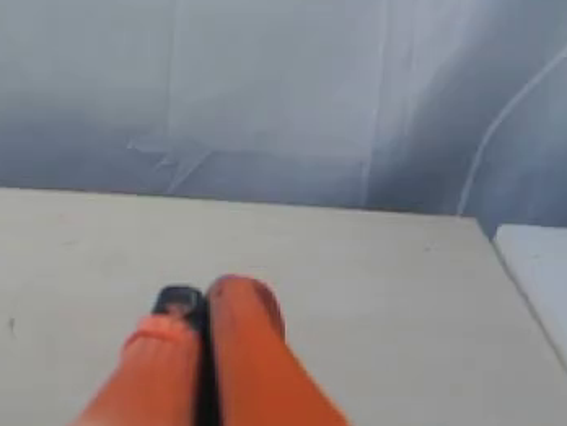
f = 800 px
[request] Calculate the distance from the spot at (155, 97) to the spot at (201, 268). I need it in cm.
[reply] Approximately 18.5 cm
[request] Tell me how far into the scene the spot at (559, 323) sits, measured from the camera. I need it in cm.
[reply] Approximately 72.3 cm
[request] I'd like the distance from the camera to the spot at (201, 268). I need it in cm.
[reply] Approximately 71.1 cm
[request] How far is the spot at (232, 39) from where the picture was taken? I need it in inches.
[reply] Approximately 29.7 in
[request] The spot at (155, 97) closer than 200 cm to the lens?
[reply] Yes
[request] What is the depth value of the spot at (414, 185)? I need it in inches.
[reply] Approximately 34.6 in
